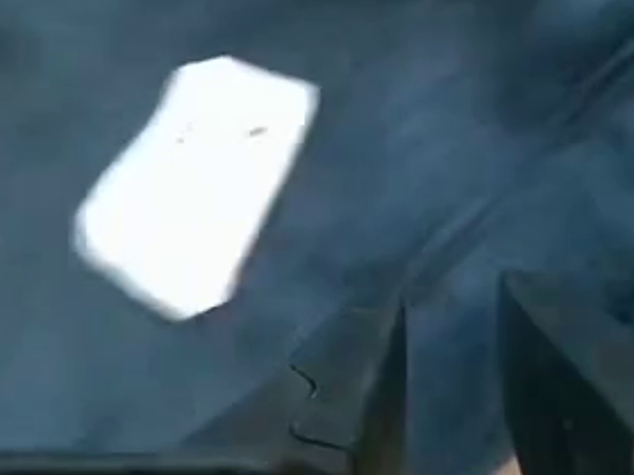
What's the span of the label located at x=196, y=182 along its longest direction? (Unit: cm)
At its longest, the label located at x=196, y=182 measures roughly 6.3 centimetres.
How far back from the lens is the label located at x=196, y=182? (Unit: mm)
Along the camera's viewing axis, the label located at x=196, y=182 is 169 millimetres out.
